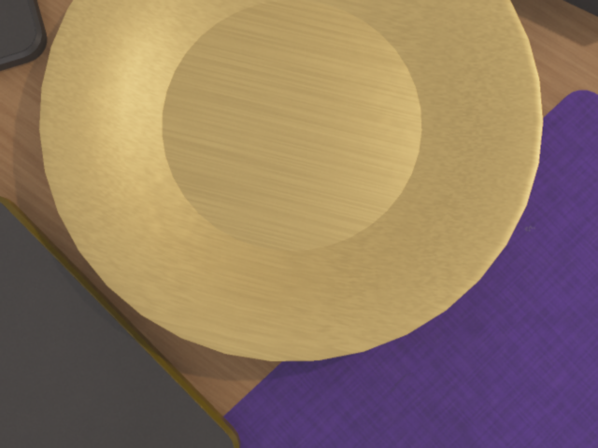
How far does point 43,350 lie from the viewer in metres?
0.21

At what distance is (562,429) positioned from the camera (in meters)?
0.21

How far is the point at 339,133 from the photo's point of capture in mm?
224

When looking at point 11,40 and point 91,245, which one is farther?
point 11,40

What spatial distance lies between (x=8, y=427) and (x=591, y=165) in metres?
0.27

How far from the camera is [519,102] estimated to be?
0.680 feet

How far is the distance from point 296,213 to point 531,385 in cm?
12.3

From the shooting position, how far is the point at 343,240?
8.59 inches

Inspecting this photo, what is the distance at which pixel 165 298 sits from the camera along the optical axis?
198mm

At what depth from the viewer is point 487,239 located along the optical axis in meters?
0.20

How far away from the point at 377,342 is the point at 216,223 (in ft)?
0.28

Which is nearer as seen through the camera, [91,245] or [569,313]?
[91,245]

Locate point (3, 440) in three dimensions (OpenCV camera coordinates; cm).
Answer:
(-11.8, 8.6, 20.4)

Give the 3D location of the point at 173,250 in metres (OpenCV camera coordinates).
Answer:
(-0.052, 0.011, 0.210)

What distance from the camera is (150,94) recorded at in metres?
0.22

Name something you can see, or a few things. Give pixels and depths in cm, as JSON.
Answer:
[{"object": "plate", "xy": [291, 161], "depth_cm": 22.3}]

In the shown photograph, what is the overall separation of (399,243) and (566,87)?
10.8 centimetres
